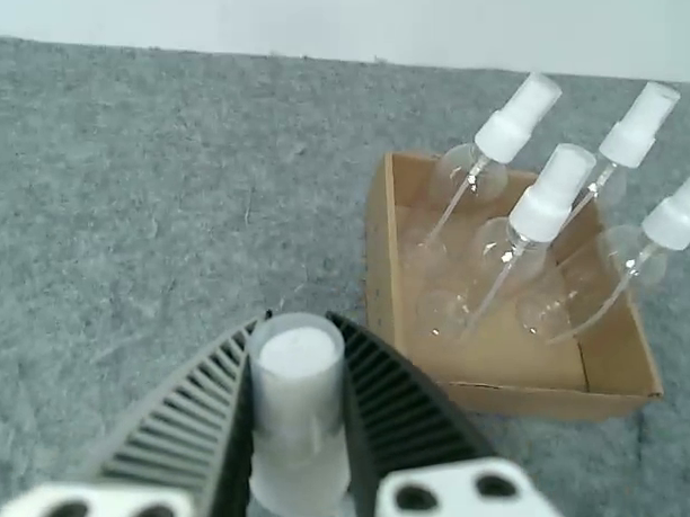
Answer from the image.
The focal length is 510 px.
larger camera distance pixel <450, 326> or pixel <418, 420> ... pixel <450, 326>
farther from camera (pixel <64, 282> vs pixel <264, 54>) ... pixel <264, 54>
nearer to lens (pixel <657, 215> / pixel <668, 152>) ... pixel <657, 215>
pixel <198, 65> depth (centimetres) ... 47.9
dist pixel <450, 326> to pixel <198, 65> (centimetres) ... 33.4
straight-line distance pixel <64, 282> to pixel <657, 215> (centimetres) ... 37.2
